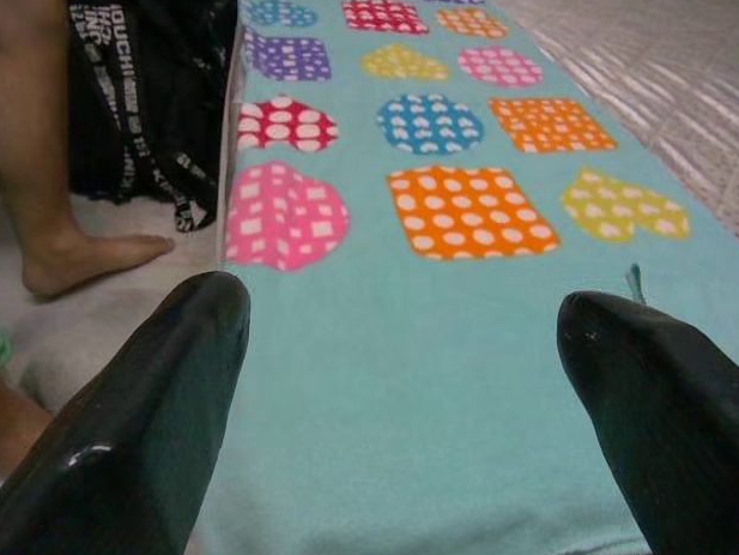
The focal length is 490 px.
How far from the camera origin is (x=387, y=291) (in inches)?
15.30

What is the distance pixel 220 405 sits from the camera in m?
0.086

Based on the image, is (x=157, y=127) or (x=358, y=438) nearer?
(x=358, y=438)

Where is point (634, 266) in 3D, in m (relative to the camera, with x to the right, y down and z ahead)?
(0.241, -0.010, 0.437)

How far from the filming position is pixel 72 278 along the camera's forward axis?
2.867ft

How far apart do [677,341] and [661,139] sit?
68.3 centimetres

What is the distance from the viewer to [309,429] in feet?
0.981

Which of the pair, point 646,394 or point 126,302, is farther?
point 126,302

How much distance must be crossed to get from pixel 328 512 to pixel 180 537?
0.215m

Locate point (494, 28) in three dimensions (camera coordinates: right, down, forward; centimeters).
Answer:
(22.6, -45.1, 87.1)

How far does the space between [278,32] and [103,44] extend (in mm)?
418

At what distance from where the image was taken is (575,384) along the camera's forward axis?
97 mm

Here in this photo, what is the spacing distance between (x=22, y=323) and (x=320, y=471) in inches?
32.53

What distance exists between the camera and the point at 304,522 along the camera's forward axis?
0.861 feet

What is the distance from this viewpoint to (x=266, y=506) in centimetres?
26.8

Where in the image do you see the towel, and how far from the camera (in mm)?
(467, 349), 353 mm

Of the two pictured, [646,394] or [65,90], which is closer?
[646,394]

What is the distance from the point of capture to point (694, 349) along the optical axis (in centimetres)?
7.0
